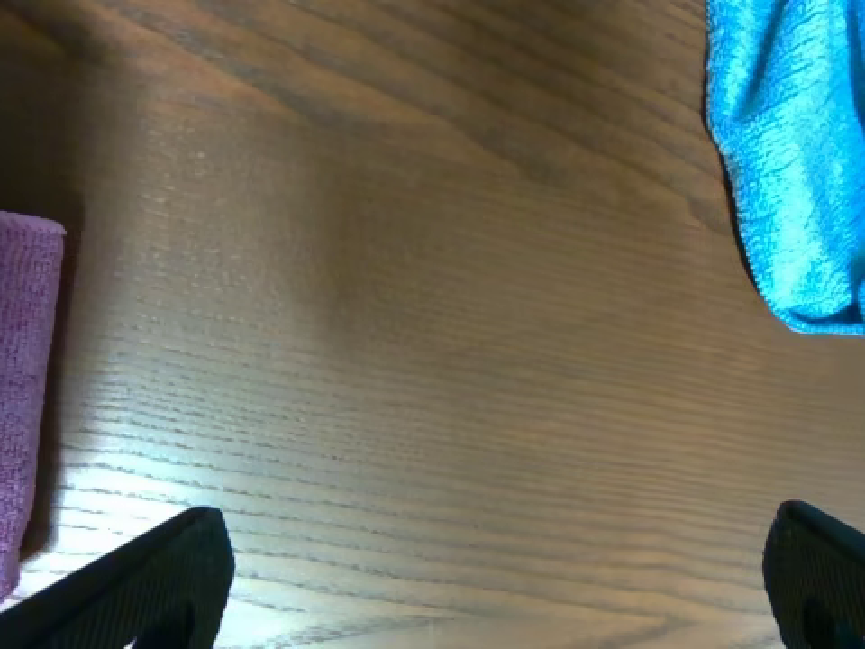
(1) For the purple cloth at 0,249 to come late in a sideways sweep across the picture, which side should the sweep start on, left or right?
Solution: Right
(2) If this photo were rotated a quarter turn clockwise, which part would the purple cloth at 0,249 end up in, bottom or top?
Solution: Top
